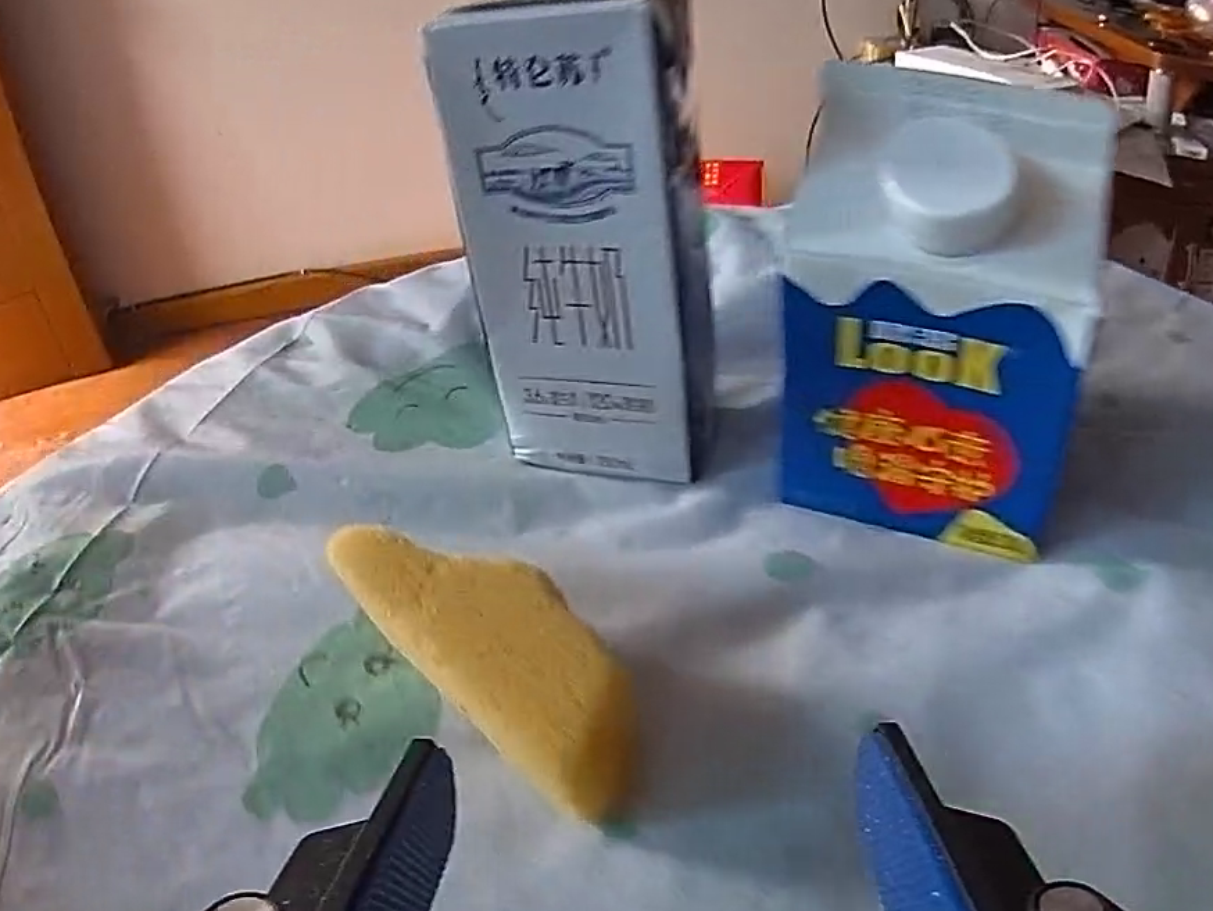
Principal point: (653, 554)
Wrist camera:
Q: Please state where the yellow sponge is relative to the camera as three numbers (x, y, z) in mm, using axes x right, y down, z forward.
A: (-30, 20, 164)
